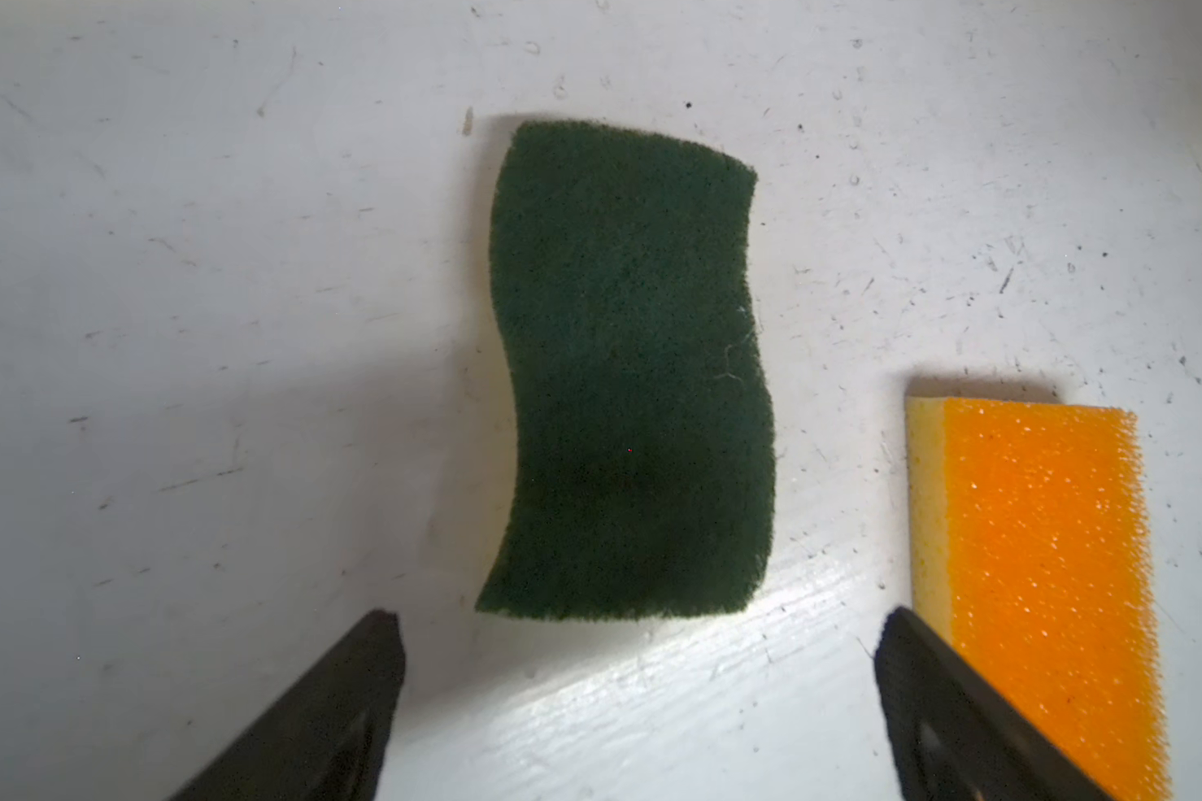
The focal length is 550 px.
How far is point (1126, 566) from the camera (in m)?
0.166
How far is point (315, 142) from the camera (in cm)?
14.5
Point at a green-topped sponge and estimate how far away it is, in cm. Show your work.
Location: (641, 520)
Edges: (510, 368), (763, 377)
Apparent span = √((763 - 510)² + (377 - 368)²) = 253 px
Physical span ≈ 6.6 cm
Distance = focal length · physical span / apparent span = 550 · 6.6 / 253 = 14.3 cm
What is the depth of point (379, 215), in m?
0.147
